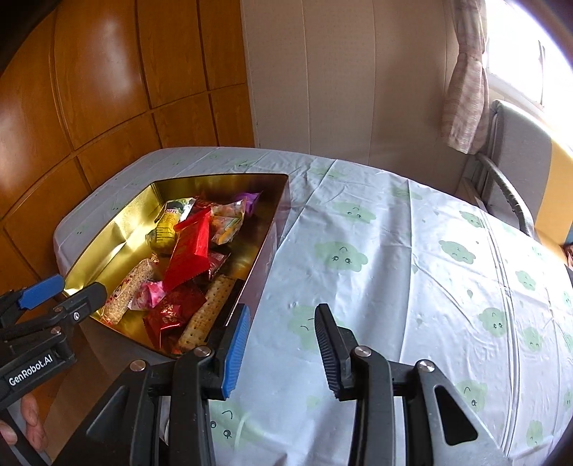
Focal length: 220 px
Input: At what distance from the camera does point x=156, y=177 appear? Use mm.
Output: Roughly 496 mm from the viewpoint.
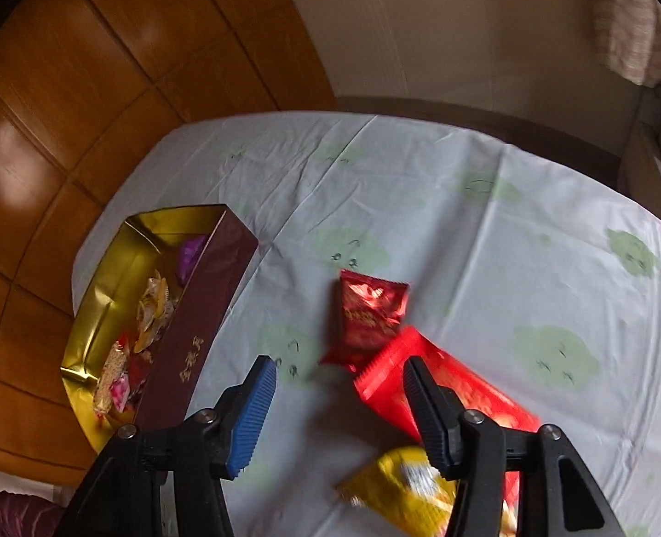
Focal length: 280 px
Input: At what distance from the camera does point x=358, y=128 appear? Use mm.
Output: Roughly 318 mm from the viewpoint.
